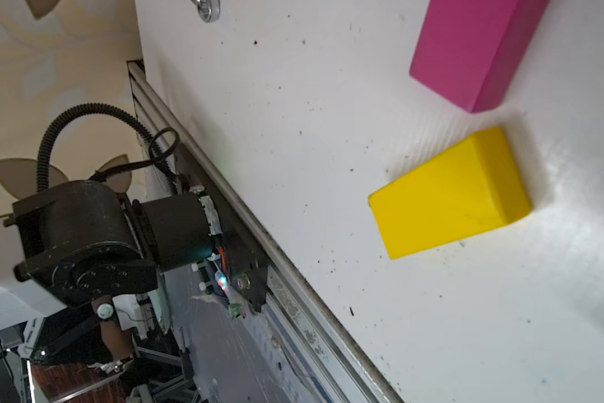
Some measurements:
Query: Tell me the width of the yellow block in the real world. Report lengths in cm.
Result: Around 2.6 centimeters
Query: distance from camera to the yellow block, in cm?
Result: Around 12.0 centimeters
